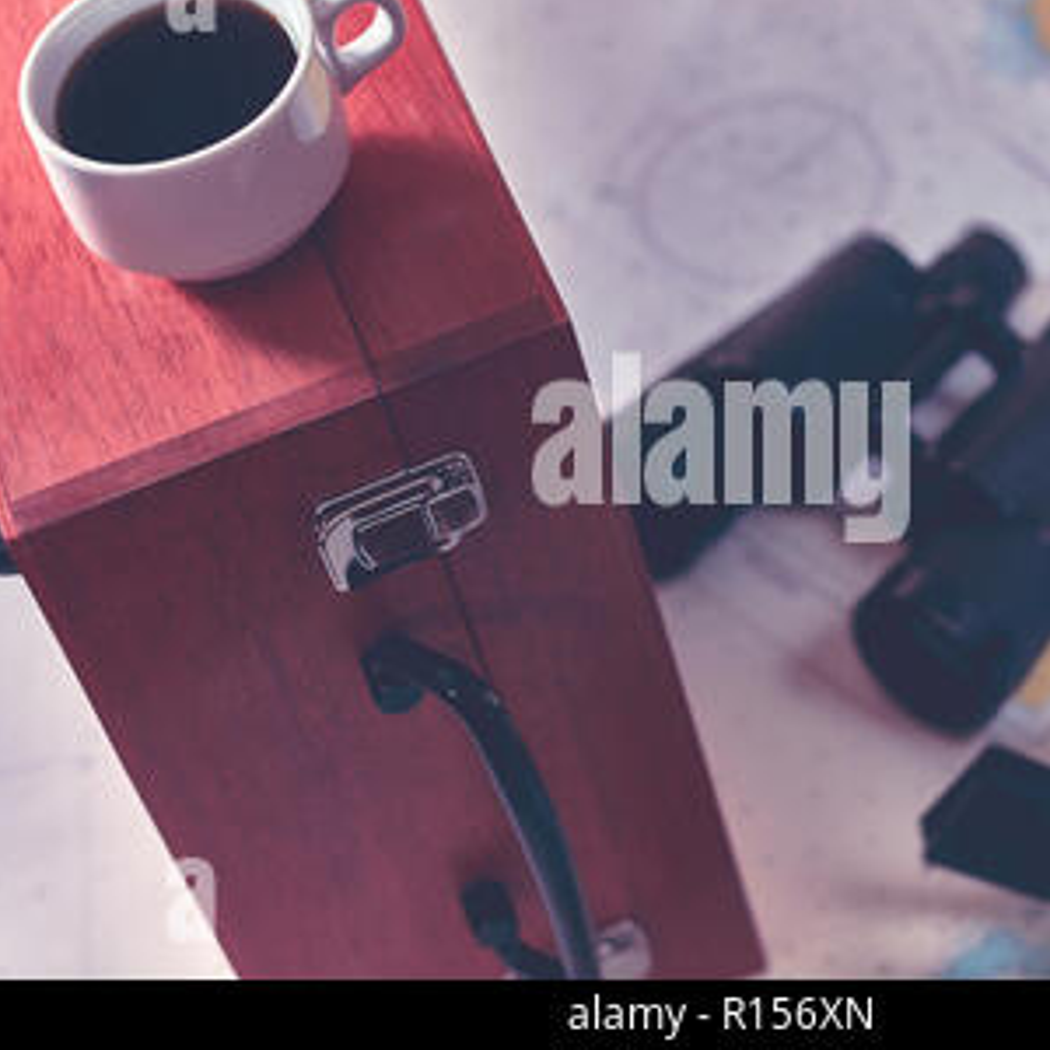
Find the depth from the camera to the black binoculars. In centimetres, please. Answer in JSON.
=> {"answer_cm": 106.1}
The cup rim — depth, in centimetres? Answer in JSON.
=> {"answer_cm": 73.2}
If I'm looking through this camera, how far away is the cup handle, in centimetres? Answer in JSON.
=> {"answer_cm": 78.7}
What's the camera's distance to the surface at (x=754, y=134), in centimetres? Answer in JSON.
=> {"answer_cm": 127.6}
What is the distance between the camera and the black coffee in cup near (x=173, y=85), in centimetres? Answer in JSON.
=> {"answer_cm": 77.0}
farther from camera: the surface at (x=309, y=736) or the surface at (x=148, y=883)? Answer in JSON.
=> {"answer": "surface at (x=148, y=883)"}
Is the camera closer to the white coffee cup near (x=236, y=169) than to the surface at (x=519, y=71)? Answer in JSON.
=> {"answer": true}
